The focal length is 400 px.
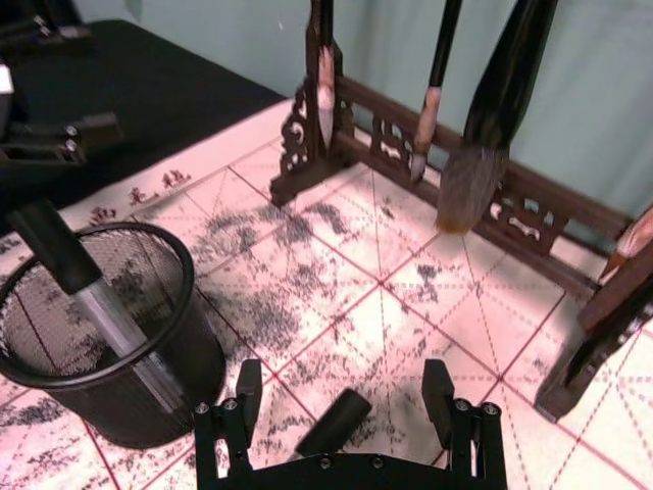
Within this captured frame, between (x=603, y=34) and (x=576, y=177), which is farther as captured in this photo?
(x=576, y=177)

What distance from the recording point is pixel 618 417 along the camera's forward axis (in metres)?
0.232

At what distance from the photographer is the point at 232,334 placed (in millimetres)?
270

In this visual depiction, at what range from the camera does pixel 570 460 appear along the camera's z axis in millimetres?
218

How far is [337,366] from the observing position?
25.5 centimetres

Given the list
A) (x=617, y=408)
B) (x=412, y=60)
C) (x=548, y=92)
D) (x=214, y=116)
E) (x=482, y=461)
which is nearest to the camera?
(x=482, y=461)

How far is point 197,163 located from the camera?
1.273ft

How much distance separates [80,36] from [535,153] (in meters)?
0.344

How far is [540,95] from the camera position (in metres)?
0.295

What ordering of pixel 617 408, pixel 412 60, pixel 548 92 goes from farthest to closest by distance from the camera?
pixel 412 60, pixel 548 92, pixel 617 408

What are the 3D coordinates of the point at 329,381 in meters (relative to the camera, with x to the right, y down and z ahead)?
(0.001, 0.084, 0.249)

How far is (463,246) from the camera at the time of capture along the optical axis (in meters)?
0.319

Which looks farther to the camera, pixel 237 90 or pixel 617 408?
pixel 237 90

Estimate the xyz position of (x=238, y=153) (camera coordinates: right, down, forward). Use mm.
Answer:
(-88, -91, 397)

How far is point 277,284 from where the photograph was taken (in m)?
0.297

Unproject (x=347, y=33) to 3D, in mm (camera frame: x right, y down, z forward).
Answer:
(19, -201, 376)

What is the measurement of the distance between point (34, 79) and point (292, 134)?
397 millimetres

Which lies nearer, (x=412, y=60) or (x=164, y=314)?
(x=164, y=314)

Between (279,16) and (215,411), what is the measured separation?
0.417 metres

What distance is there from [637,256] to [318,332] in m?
0.182

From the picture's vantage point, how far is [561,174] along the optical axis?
0.314 m

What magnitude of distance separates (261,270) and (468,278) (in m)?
0.156

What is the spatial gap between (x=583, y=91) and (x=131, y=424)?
34.6cm
